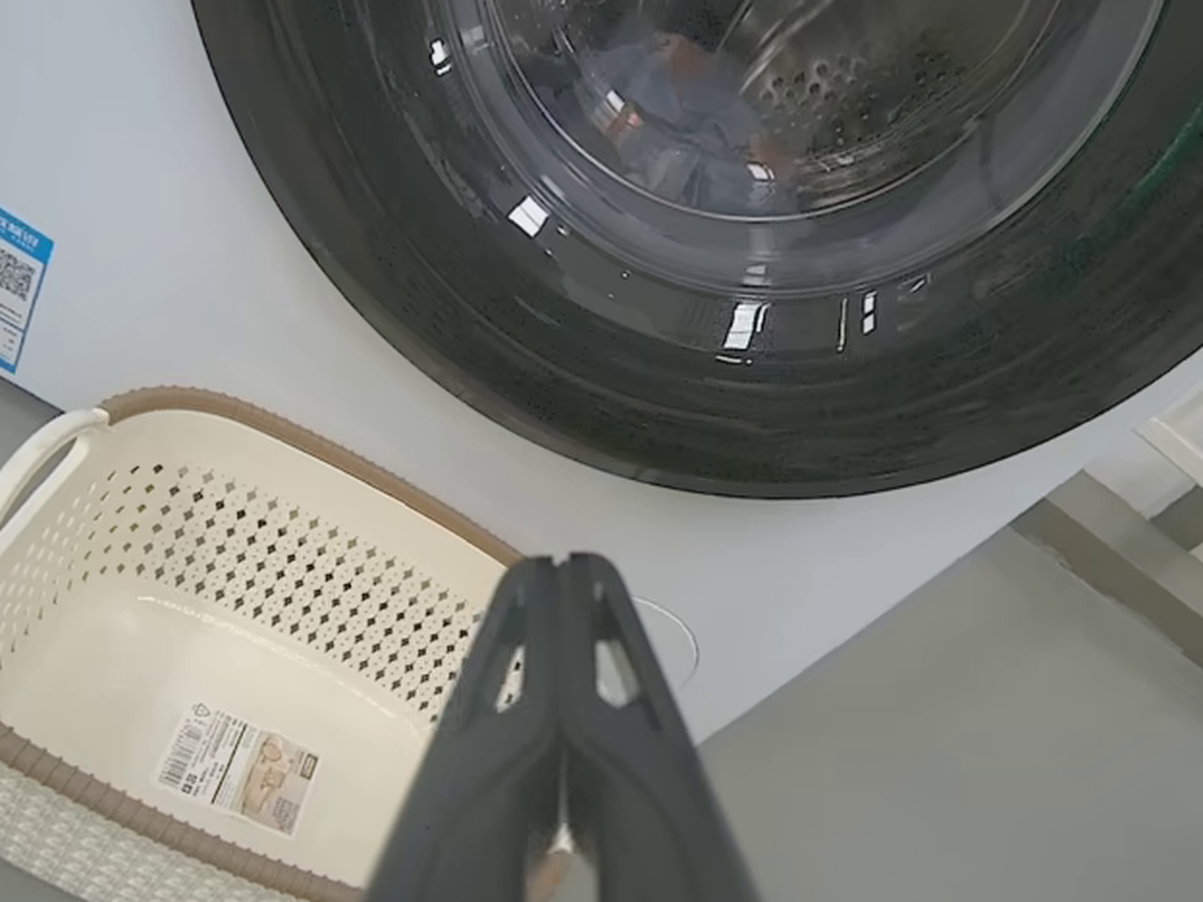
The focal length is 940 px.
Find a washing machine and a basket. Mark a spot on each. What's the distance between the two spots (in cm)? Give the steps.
Washing machine: pixel (706, 126), depth: about 42.3 cm
Basket: pixel (209, 608), depth: about 52.8 cm
Gap across the image: about 35.9 cm
Depth gap = 52.8 - 42.3 = 10.5 cm
Straight-line distance = sqrt(gap across the image^2 + depth gap^2) = sqrt(35.9^2 + 10.5^2) = 37.4 cm
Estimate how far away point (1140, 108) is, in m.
0.352
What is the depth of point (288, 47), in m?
0.361
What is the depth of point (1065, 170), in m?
0.374
